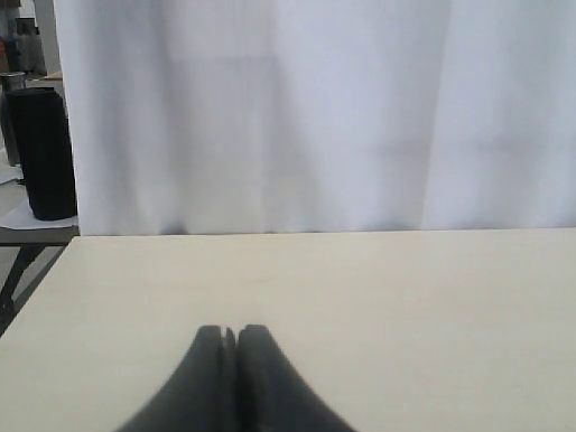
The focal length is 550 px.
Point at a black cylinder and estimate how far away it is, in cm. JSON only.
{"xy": [36, 109], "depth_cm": 66.4}
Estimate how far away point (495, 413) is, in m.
0.399
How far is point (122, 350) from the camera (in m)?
0.482
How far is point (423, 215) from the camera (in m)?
0.671
